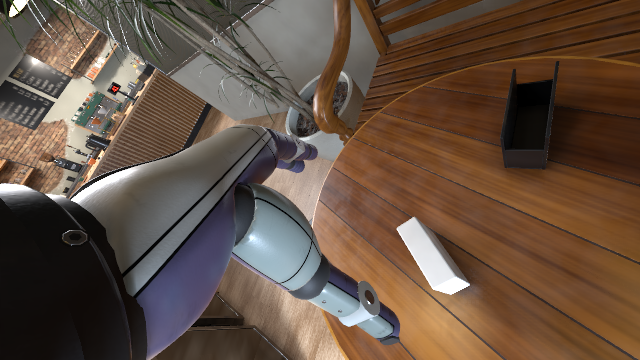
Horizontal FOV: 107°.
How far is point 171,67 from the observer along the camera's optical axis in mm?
2444

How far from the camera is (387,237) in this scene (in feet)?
1.610

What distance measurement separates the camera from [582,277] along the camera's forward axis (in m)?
0.309

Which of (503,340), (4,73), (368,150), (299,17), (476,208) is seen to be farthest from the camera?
(4,73)

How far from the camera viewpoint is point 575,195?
344mm

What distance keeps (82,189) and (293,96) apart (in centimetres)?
124.1

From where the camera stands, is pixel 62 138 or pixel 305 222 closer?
pixel 305 222

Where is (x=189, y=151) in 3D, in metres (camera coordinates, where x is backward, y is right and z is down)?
(-0.084, -0.046, -0.010)

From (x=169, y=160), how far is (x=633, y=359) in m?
0.483

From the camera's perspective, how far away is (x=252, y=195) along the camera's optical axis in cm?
8.5

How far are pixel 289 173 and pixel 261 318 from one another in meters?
1.080

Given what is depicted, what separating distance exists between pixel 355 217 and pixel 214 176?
0.505m

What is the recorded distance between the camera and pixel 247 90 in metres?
2.351

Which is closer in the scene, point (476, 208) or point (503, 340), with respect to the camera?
point (503, 340)

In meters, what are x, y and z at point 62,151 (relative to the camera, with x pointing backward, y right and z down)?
(-4.612, -4.999, -0.553)

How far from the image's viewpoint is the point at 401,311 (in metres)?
0.421

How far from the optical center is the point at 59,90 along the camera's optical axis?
450.9 cm

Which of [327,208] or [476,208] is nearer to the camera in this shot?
[476,208]

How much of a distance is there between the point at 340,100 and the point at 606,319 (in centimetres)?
131.0

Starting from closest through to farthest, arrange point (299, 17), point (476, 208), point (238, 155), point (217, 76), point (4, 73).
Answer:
point (238, 155) → point (476, 208) → point (299, 17) → point (217, 76) → point (4, 73)

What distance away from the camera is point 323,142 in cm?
134.1

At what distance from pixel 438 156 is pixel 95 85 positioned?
6.794m

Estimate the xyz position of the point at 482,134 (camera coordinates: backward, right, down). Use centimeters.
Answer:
(-45.8, 31.3, -8.8)
